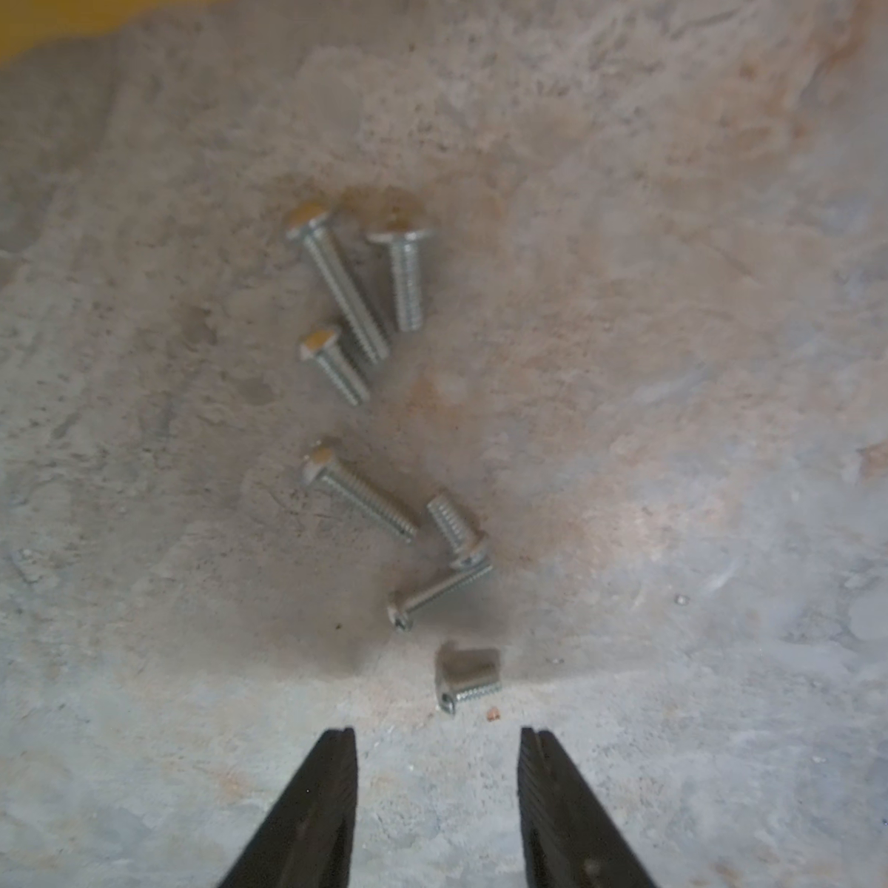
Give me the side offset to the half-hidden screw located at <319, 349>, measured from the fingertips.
Left by 2.0 cm.
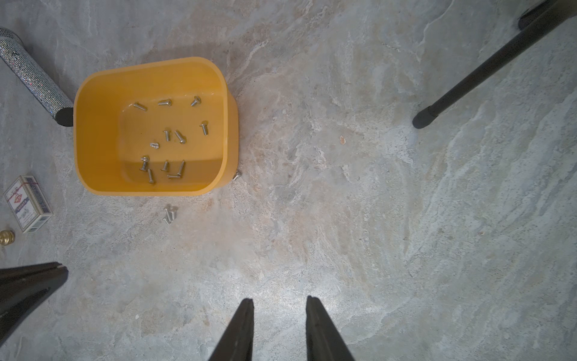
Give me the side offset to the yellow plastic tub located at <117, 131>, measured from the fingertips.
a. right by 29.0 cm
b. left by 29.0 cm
b
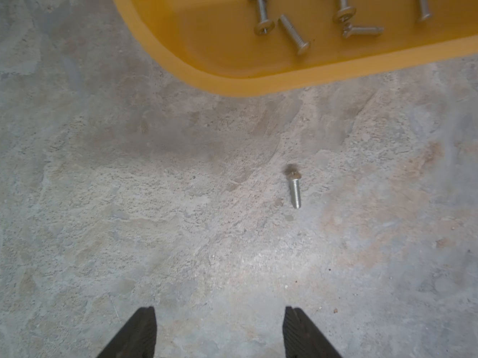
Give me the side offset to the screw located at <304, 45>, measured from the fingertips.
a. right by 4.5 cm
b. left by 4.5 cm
a
